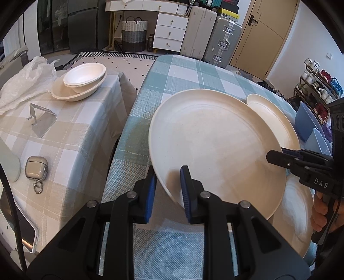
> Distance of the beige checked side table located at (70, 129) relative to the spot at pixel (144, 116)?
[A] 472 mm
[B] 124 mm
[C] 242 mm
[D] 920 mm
C
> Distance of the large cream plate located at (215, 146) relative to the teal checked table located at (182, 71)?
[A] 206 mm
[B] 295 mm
B
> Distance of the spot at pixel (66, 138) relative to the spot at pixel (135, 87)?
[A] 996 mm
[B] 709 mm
A
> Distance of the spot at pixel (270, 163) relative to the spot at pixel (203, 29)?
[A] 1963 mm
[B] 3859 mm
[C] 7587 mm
A
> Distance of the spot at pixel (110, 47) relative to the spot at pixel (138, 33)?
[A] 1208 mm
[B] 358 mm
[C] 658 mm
C
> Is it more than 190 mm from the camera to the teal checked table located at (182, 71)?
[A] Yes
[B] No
A
